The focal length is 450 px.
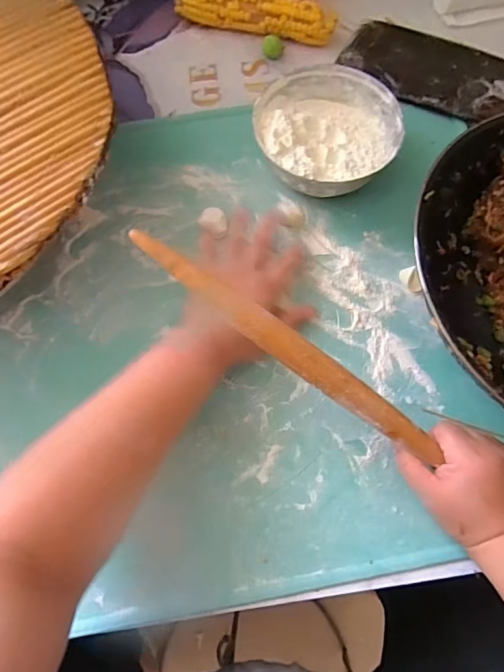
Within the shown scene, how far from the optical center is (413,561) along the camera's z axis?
37.0 centimetres

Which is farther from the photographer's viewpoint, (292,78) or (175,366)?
(292,78)

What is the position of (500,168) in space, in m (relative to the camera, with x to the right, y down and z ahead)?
(0.237, -0.159, 0.433)

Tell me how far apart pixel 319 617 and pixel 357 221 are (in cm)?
72.5

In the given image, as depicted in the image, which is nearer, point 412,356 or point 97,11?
point 412,356

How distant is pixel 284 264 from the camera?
42.3 cm

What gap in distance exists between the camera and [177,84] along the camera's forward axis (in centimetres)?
53.4

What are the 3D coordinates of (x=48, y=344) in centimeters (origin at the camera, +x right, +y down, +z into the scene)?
(-19.4, 0.8, 43.3)

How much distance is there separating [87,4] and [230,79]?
0.730 ft

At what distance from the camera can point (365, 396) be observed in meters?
0.34

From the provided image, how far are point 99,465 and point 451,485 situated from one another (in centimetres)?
25.6

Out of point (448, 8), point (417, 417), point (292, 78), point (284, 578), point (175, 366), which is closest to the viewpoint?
point (175, 366)

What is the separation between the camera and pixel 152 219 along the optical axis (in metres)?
0.48

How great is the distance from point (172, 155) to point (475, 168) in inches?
12.18

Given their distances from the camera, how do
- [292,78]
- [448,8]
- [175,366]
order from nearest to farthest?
[175,366], [292,78], [448,8]

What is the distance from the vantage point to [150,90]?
1.744 feet

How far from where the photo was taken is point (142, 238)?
316 millimetres

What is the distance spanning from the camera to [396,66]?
536mm

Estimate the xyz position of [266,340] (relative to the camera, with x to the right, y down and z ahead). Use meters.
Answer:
(0.011, 0.003, 0.328)

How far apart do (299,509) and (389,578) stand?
0.09m

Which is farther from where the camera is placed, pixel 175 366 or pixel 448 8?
pixel 448 8

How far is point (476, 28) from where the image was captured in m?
0.58

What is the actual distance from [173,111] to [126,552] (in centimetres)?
46.3
